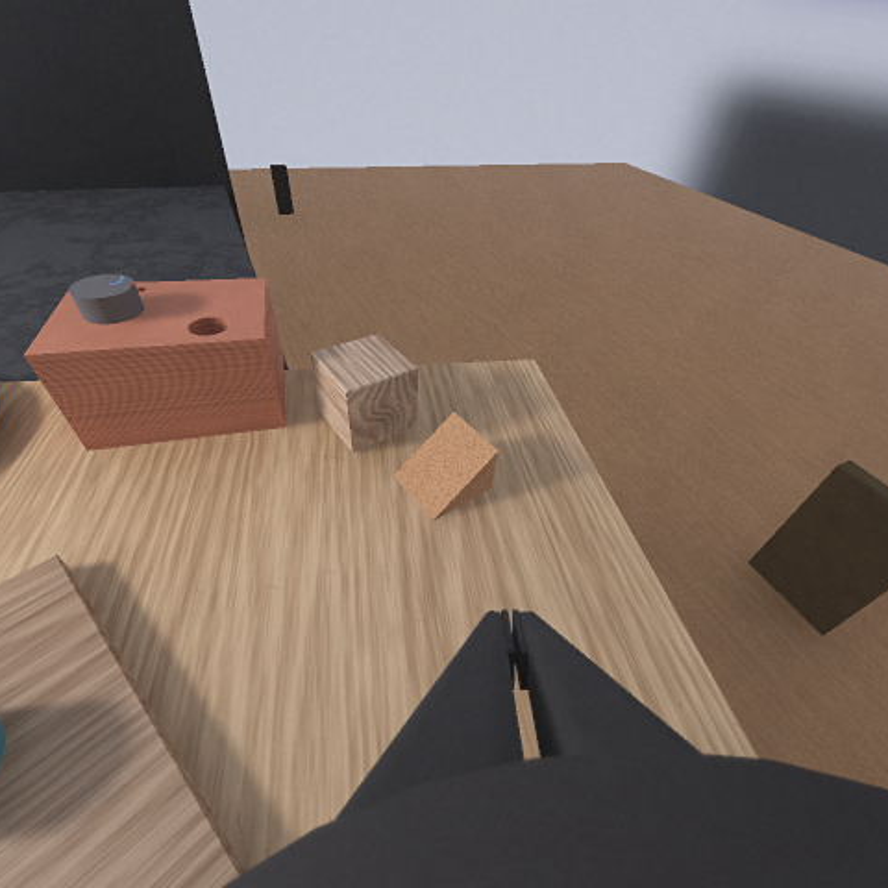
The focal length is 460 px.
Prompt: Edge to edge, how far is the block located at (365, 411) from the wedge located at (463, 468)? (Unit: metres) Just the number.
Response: 0.03

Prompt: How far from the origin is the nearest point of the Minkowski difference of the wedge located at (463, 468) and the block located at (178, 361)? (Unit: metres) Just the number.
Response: 0.09

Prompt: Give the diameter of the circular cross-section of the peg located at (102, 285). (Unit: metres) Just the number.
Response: 0.03

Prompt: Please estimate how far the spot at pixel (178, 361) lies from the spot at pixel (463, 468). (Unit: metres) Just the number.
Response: 0.17

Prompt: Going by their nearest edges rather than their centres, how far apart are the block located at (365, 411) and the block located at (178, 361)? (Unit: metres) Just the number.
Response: 0.02

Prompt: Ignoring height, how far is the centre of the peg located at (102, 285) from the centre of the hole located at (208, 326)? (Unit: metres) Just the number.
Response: 0.06

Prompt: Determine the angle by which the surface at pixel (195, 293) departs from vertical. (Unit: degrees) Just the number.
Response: 90

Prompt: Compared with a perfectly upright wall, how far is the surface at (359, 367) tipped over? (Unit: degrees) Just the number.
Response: 90

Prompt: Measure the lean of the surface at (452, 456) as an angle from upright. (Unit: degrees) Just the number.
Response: 55

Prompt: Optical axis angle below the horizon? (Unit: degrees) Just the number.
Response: 43

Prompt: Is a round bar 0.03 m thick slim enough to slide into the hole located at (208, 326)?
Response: no

